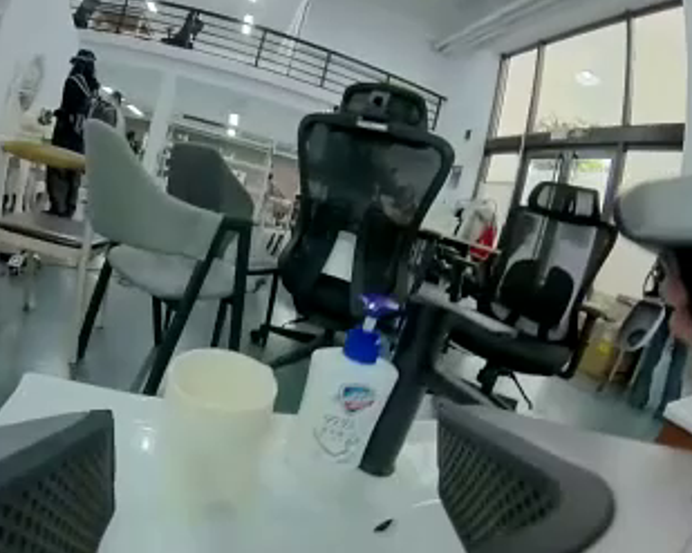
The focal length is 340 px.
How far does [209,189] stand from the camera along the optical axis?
40.62 inches

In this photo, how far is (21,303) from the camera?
40.41 inches

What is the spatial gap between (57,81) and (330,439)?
4.542 m

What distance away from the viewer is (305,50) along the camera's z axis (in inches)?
205.90

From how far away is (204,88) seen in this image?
16.454ft

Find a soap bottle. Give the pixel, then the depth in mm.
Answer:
(346, 390), 276 mm

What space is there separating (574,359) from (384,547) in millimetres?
1309

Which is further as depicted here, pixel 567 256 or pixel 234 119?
pixel 234 119

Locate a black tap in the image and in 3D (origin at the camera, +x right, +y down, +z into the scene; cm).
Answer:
[401,363], at (5.0, 7.7, 30.1)

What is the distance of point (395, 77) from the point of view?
222.55 inches

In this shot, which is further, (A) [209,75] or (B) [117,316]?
(A) [209,75]

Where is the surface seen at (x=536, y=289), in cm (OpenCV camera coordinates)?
(86.5, 7.1, 150.1)

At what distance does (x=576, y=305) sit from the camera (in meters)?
1.355

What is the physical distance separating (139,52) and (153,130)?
4.737ft

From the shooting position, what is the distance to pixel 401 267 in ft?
3.870

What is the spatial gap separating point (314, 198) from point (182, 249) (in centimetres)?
57.6

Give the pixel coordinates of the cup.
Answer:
(222, 417)

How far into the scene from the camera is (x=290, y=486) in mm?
279

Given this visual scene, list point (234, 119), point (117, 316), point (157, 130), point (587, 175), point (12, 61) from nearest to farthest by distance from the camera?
point (117, 316) < point (12, 61) < point (587, 175) < point (157, 130) < point (234, 119)

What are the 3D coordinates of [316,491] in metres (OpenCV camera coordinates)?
(-0.020, 0.195, 0.284)
